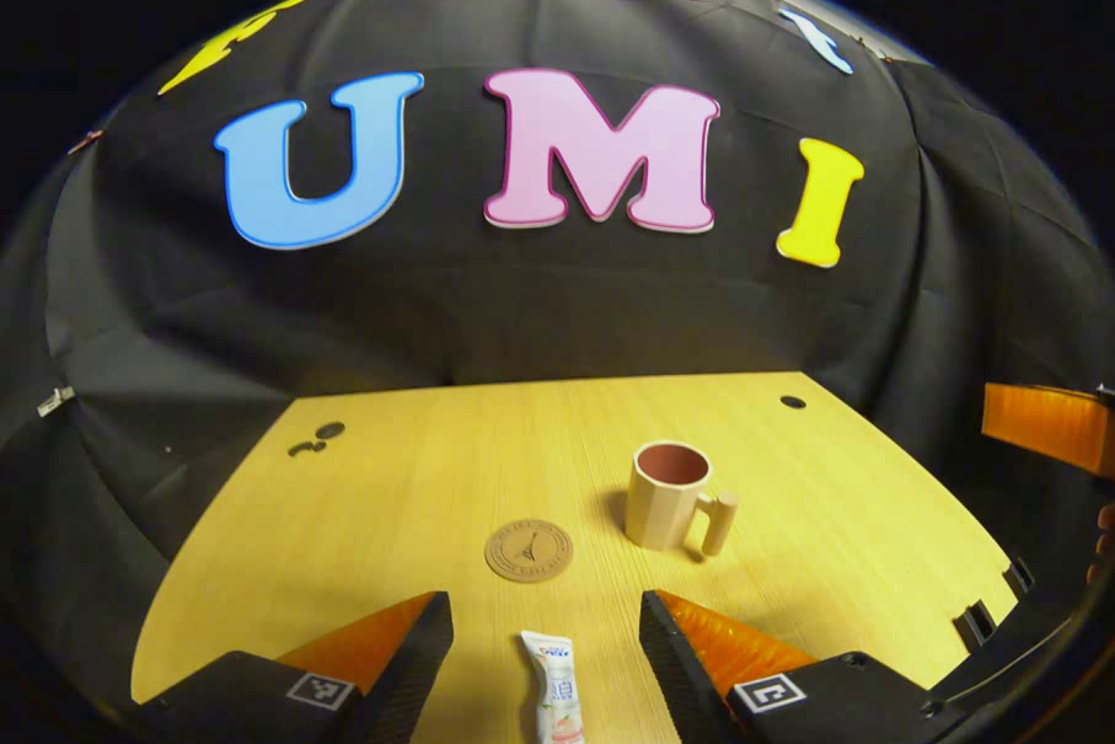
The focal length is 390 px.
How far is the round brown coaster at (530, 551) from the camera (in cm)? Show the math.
Actual size: about 9.1 cm
Edge pixels: (484, 550), (573, 550)
Size in the image = 573 - 484 = 89 px
Distance = focal length * actual size / size in the image = 390 * 9.1 / 89 = 39.9 cm
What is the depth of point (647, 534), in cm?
37.8
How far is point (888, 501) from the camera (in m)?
0.429
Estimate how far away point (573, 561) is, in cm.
37.6
